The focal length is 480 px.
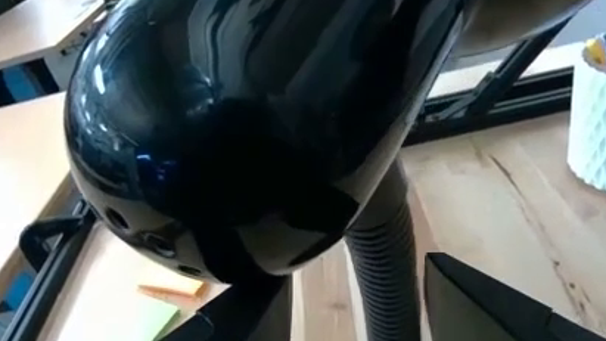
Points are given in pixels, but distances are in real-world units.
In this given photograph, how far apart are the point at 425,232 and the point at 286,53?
410mm

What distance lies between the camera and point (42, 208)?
73.1cm

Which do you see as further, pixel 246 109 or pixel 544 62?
pixel 544 62

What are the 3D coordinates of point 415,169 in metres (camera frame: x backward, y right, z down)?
(-0.547, 0.130, -0.001)

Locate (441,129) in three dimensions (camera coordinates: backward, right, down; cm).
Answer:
(-57.5, 16.9, -5.0)

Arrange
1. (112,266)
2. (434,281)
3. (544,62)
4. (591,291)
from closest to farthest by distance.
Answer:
(434,281), (591,291), (112,266), (544,62)

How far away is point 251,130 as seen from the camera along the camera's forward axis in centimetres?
7.7

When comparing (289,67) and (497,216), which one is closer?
(289,67)

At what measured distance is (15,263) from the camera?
25.39 inches

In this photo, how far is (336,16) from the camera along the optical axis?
0.253ft

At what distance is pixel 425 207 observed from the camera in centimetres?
48.8

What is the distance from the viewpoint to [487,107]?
56.2 cm

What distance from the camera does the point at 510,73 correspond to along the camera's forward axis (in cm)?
54.0

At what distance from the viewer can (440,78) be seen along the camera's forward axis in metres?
0.67

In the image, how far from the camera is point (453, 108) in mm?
580

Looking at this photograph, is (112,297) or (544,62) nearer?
(112,297)

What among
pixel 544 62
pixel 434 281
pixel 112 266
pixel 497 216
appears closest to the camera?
pixel 434 281

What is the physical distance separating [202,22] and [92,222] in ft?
1.98

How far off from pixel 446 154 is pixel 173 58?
510mm

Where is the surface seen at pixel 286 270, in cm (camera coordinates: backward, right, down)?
(-8.9, -0.3, 1.9)

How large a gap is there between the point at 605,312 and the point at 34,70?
2115 millimetres

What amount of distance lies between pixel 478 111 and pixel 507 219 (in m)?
0.17
